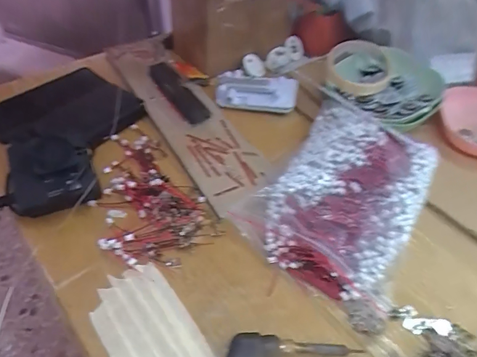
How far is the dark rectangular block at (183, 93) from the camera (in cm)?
52.4
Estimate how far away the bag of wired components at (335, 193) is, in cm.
40.1
